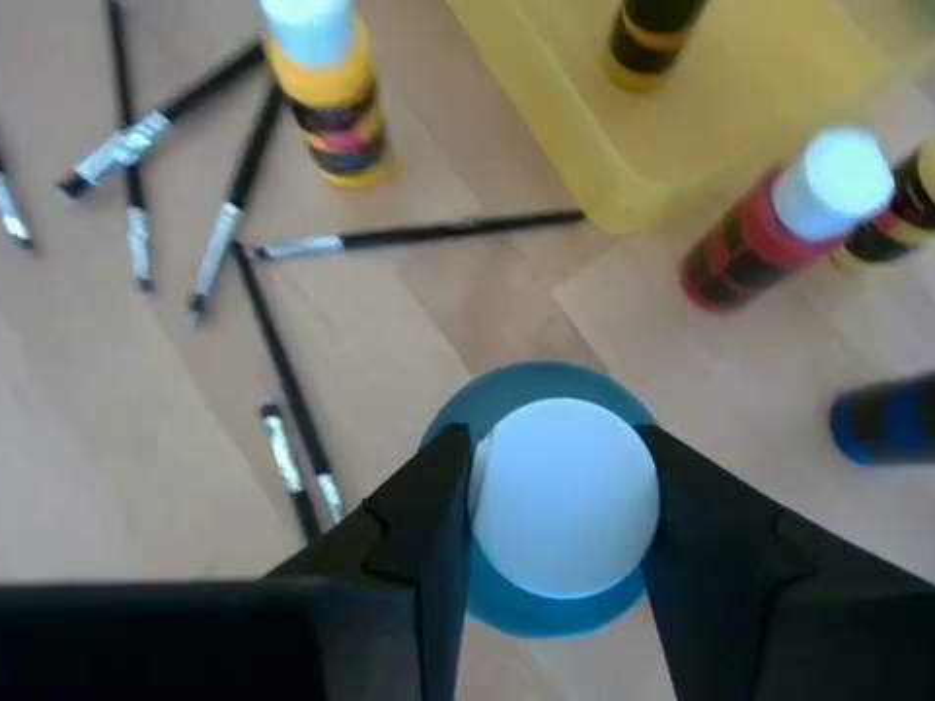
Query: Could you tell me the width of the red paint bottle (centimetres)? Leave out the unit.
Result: 3.1
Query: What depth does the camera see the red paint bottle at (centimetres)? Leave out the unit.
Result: 18.5
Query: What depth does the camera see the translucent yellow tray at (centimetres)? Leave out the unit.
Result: 28.8
